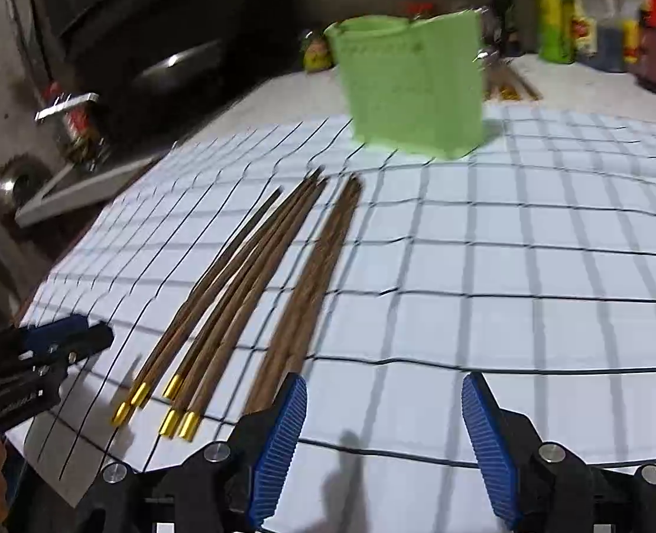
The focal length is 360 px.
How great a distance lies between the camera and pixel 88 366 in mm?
240

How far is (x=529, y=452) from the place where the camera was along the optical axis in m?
0.067

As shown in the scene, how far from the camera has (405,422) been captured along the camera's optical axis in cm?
15.0

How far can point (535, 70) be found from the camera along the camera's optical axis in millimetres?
517

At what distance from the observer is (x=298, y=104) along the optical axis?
0.599 meters

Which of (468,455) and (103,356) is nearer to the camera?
(468,455)

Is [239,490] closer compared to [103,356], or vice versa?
[239,490]

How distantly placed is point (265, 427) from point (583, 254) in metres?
0.210

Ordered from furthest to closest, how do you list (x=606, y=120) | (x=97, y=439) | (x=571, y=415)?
(x=606, y=120)
(x=97, y=439)
(x=571, y=415)

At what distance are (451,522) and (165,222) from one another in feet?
1.232

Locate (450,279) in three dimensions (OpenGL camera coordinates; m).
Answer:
(0.071, -0.007, -0.205)

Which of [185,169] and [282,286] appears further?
[185,169]

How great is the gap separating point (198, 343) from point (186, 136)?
548mm

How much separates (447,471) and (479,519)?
0.026 metres

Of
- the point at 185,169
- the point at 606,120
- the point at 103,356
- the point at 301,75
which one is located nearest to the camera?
the point at 103,356

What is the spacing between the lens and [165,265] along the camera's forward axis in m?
0.306

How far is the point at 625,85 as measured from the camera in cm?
42.2

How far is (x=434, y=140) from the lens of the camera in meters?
0.311

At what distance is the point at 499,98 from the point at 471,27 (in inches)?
7.88

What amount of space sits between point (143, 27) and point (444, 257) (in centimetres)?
114.3

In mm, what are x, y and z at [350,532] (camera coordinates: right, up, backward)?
(5, -107, -119)

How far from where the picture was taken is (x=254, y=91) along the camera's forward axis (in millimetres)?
818

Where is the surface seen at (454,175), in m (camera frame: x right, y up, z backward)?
(0.103, 0.077, -0.284)
